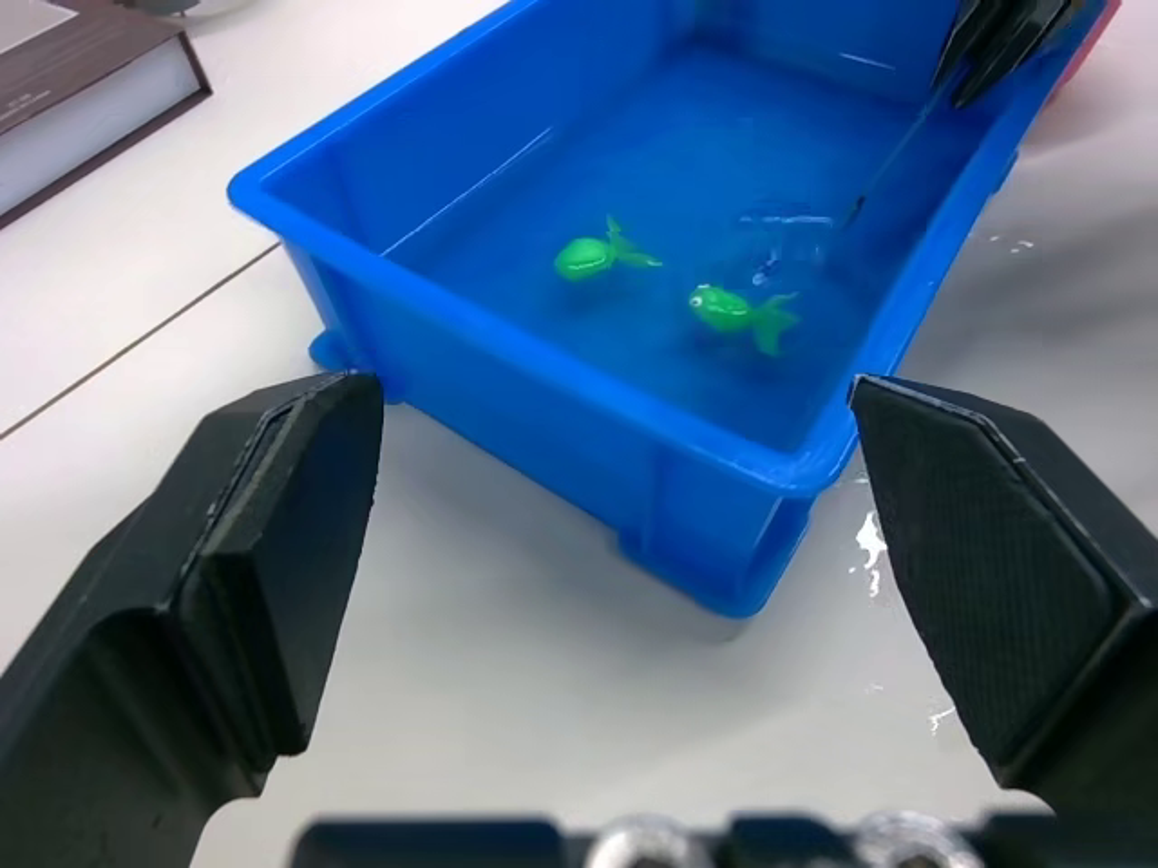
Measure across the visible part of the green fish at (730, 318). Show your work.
True size ~ 3.6 cm
Opposite edges: (697, 315), (792, 325)
Apparent size = sqrt((792 - 697)**2 + (325 - 315)**2) = 96 px
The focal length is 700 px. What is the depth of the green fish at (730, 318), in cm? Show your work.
Depth = focal length * true size / apparent size = 700 * 3.6 / 96 = 26.2 cm
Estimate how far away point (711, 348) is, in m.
0.25
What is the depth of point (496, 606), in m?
0.21
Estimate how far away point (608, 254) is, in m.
0.27
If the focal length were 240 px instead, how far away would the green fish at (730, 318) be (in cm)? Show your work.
Depth = focal length * true size / apparent size = 240 * 3.6 / 96 = 9.0 cm
